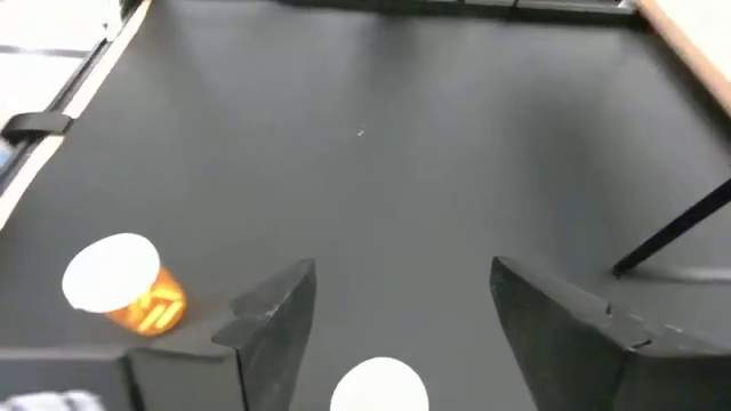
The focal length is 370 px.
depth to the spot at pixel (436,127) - 39.3 centimeters.
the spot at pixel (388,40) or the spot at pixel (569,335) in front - The spot at pixel (569,335).
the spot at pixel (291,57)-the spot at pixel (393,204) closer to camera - The spot at pixel (393,204).
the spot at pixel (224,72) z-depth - 41.9 centimeters.
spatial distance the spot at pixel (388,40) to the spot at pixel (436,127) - 16.4 centimeters.
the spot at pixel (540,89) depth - 44.3 centimeters.
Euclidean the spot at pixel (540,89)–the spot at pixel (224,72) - 37.3 centimeters.
